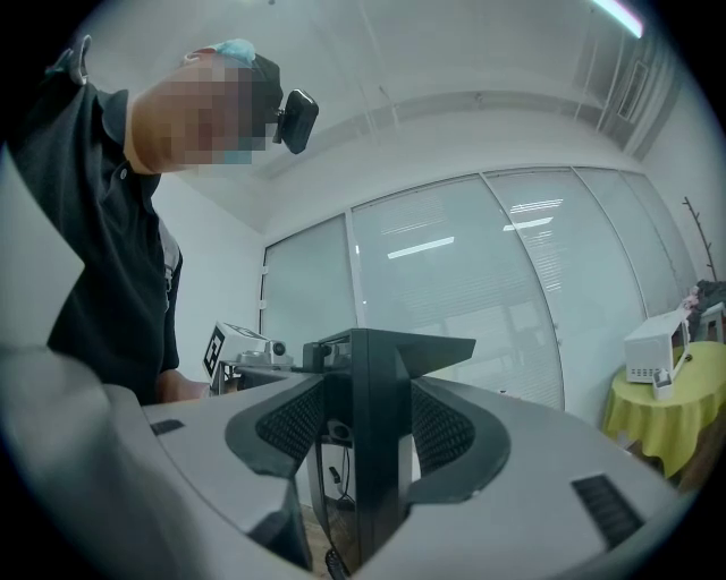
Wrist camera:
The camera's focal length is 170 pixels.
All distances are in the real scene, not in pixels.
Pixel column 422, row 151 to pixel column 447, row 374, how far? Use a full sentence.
Going straight from pixel column 422, row 151 to pixel column 447, row 374 covers 5.6 ft.
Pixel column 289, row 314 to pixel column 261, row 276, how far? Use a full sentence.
Going straight from pixel column 289, row 314 to pixel column 261, row 276 covers 1.7 ft.
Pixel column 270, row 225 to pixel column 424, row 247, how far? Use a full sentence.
Going straight from pixel column 270, row 225 to pixel column 424, row 247 covers 4.9 ft.
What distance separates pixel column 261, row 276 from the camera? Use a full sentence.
The range from the camera to pixel column 261, row 276 is 4.7 ft.
